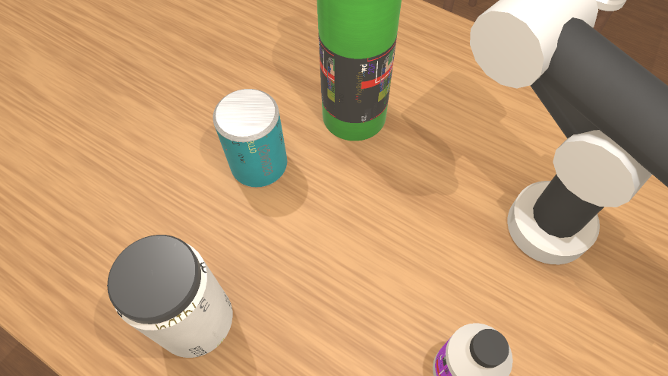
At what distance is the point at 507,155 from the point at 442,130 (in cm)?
9.0

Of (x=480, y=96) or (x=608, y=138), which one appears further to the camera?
(x=480, y=96)

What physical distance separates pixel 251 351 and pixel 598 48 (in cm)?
43.8

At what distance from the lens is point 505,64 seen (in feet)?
1.433

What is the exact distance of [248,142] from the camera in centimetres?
54.6

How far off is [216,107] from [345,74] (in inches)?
5.89

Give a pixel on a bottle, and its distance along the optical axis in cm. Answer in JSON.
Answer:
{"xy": [474, 354], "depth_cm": 42.3}

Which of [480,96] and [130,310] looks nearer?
[130,310]

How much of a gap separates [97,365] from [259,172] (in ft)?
0.893

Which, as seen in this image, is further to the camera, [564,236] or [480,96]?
[480,96]

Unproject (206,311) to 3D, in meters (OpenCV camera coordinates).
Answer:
(-0.117, 0.113, 0.459)

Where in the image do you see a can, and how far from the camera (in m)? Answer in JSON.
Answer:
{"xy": [251, 137], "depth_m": 0.544}

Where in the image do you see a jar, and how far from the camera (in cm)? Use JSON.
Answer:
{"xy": [170, 295], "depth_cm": 41.8}

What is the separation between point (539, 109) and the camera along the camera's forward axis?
694 millimetres

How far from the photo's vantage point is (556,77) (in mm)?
416

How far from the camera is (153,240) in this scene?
0.443 metres

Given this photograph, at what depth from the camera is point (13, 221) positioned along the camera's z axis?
0.618 meters

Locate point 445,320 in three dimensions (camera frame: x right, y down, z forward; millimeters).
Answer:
(124, 147, 554)

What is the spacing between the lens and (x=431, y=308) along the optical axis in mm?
561

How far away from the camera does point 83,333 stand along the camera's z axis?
1.808 feet
